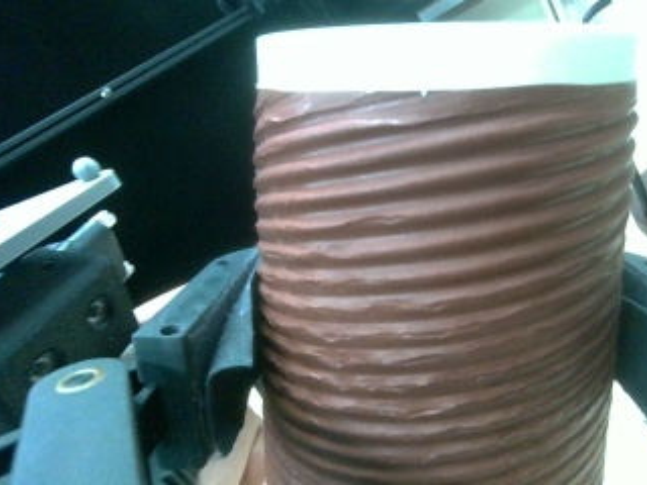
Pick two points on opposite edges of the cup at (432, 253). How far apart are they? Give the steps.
Physical size ≈ 6.0 cm
Endpoints: (259, 253), (621, 253)
Size in pixels = 621 - 259 = 362 px
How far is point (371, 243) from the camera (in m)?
0.060
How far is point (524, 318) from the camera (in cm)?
6.3
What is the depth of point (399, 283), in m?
0.060
